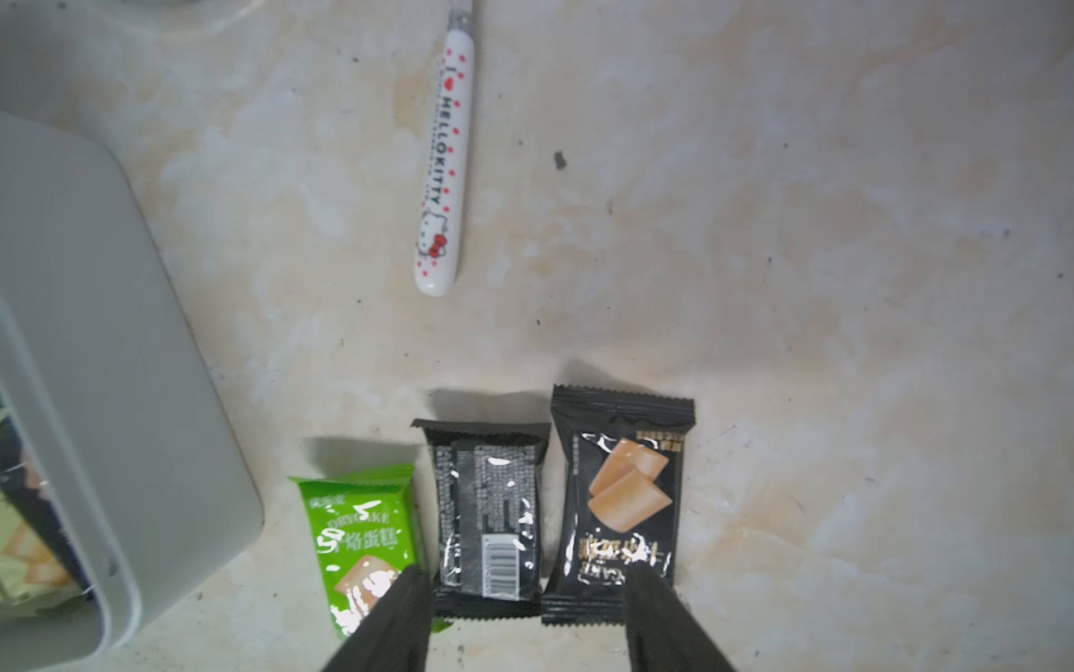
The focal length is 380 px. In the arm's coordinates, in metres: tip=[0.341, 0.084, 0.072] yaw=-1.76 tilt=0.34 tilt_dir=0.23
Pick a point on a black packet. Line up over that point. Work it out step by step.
Black packet: at (624, 491)
Where the gripper would land: (553, 457)
Error right in the image ~ 0.027 m
Error up in the image ~ -0.004 m
Image right, in the arm's axes = (cos(yaw), sin(yaw)) = (cos(-1.76), sin(-1.76)) = (-0.188, -0.982)
Image up, in the arm's axes = (-sin(yaw), cos(yaw)) = (0.982, -0.188)
Move = error right * image right + error up * image up = 0.027 * (-0.188, -0.982) + (-0.004) * (0.982, -0.188) = (-0.009, -0.026) m
Goal = tip + move = (0.341, 0.084) + (-0.009, -0.026) = (0.332, 0.058) m
Length of the move = sqrt((-0.009)**2 + (-0.026)**2) = 0.028 m
Lined up before moving (within 0.02 m)? 0.028 >= 0.02, so no
